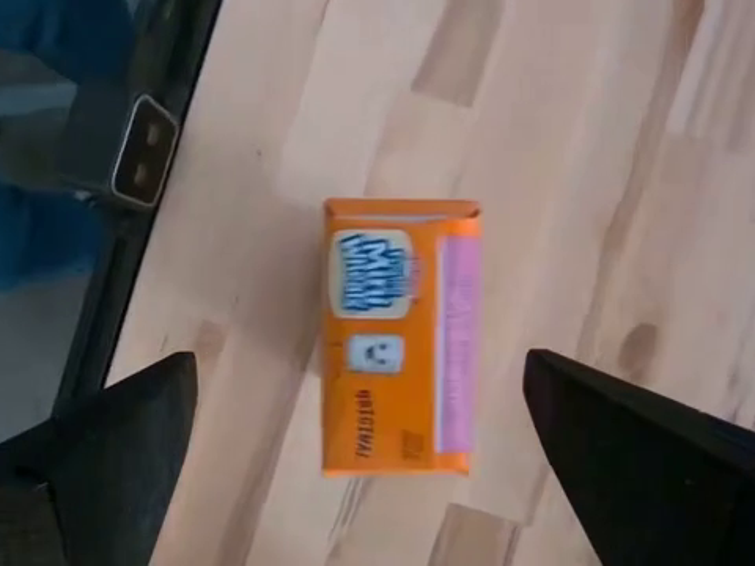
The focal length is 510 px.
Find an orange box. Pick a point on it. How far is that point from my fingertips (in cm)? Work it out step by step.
Where the fingertips would meet: at (368, 370), depth ~ 10.9 cm
Orange box: at (400, 334), depth ~ 12.6 cm
Ahead = object depth - fingertip depth = 12.6 - 10.9 = 1.7 cm
Right of the fingertips ~ 0.9 cm
Down from the fingertips ~ -0.6 cm
Straight-line distance = sqrt(ahead**2 + right**2 + down**2) = sqrt(1.7**2 + 0.9**2 + (-0.6)**2) = 2.0 cm
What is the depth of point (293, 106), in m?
0.253
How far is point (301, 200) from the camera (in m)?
0.254
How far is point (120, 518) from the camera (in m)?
0.075
